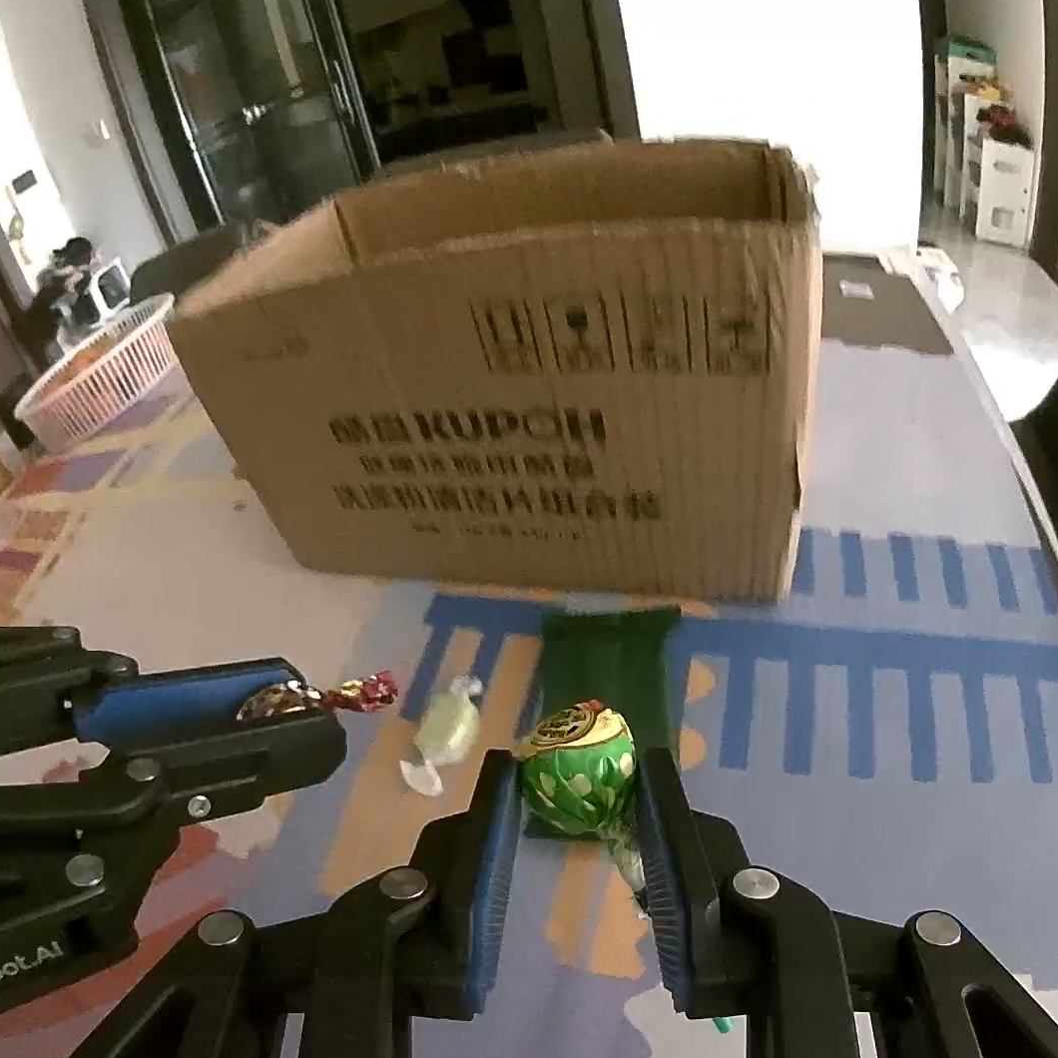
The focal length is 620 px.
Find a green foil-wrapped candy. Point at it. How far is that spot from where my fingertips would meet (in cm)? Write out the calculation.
Where the fingertips would meet: at (582, 771), depth ~ 12.9 cm
Green foil-wrapped candy: at (576, 763), depth ~ 10.8 cm
Ahead = object depth - fingertip depth = 10.8 - 12.9 = -2.1 cm
Right of the fingertips ~ -0.1 cm
Down from the fingertips ~ -0.8 cm
Distance = sqrt(ahead**2 + right**2 + down**2) = sqrt((-2.1)**2 + (-0.1)**2 + (-0.8)**2) = 2.2 cm
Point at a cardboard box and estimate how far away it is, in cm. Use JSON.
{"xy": [526, 366], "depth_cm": 16.8}
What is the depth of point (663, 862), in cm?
8.3
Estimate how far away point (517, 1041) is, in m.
0.150
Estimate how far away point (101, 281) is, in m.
1.435
